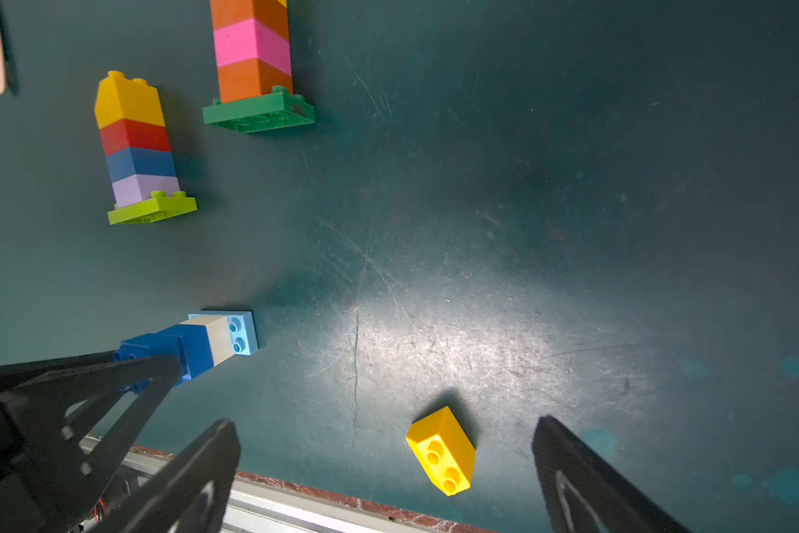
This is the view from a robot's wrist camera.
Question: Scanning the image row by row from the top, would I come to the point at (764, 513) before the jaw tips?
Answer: no

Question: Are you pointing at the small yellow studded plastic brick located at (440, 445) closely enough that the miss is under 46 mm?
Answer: no

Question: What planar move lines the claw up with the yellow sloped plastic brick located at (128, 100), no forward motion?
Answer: 191 mm left, then 89 mm up

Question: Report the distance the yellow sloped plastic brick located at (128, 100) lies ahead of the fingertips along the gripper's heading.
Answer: 192 mm

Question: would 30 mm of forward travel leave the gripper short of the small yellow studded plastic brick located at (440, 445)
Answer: yes

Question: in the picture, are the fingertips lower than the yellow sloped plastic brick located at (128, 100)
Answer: yes

